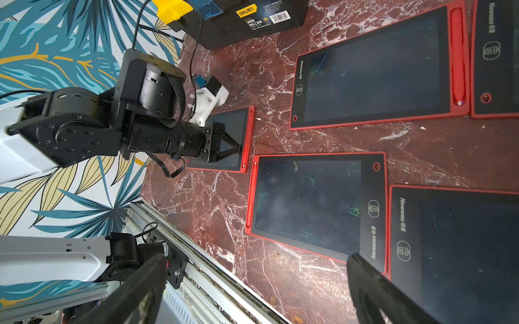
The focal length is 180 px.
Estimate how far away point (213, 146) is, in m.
0.31
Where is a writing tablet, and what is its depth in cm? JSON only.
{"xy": [455, 252], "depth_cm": 19.0}
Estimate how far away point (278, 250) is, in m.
0.31
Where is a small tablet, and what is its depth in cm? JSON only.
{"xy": [316, 207], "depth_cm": 28.2}
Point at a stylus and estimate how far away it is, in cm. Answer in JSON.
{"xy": [456, 14], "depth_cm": 22.8}
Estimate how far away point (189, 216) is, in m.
0.47
